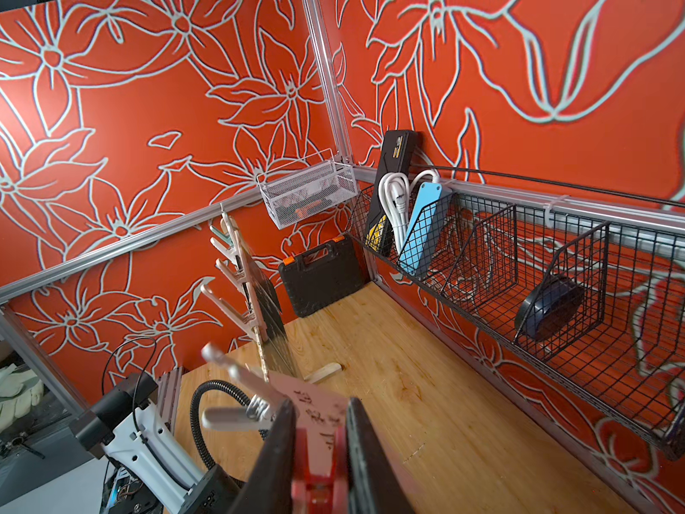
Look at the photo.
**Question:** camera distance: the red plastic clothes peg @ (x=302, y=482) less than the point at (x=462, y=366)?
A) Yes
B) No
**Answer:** A

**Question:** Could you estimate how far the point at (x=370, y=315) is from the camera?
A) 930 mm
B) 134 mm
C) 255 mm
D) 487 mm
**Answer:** A

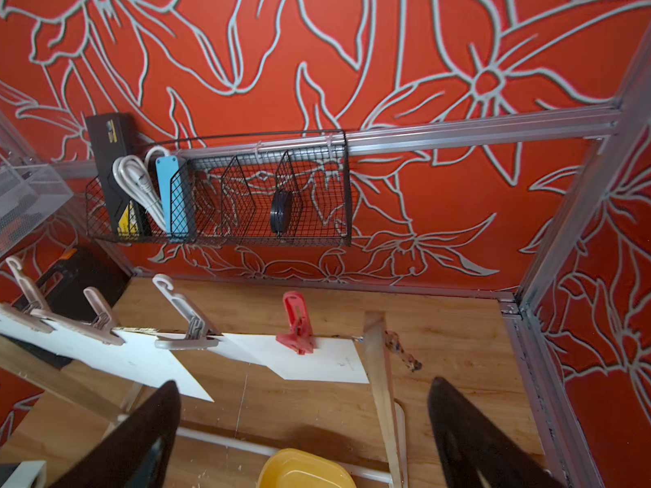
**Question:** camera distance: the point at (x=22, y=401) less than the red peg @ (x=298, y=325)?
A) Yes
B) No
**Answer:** B

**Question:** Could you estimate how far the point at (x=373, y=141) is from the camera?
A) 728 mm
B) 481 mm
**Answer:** B

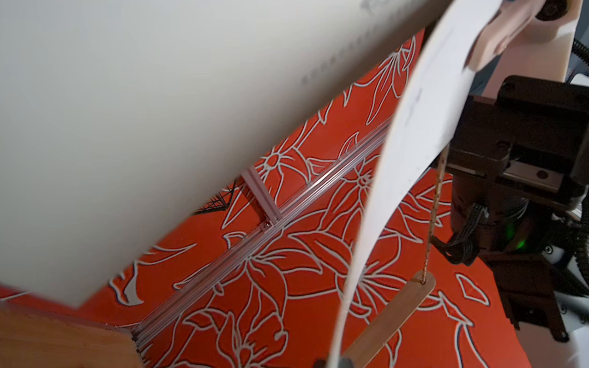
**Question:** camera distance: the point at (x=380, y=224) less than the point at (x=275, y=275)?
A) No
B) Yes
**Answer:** B

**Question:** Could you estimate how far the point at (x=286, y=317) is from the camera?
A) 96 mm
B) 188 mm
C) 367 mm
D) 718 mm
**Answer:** D

